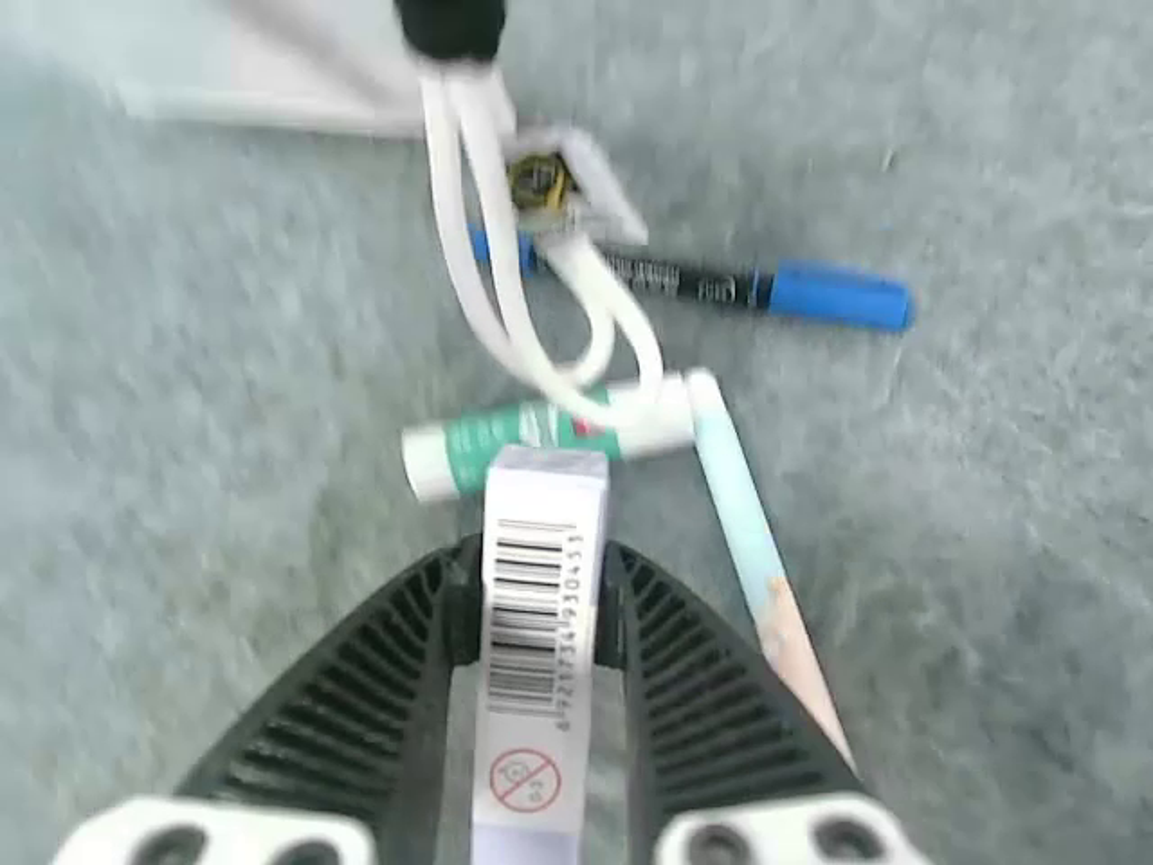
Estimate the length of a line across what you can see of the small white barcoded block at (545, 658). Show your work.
True size ≈ 1.7 cm
Opposite edges: (481, 654), (593, 661)
Apparent size = √((593 - 481)² + (661 - 654)²) = 112 px
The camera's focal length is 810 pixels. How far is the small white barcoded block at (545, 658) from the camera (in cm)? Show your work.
Distance = focal length × true size / apparent size = 810 × 1.7 / 112 = 12.3 cm
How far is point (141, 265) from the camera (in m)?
0.27
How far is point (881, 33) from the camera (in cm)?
27.5
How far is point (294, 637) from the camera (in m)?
0.23
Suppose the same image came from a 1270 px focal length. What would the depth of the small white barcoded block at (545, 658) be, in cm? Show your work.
Distance = focal length × true size / apparent size = 1270 × 1.7 / 112 = 19.3 cm
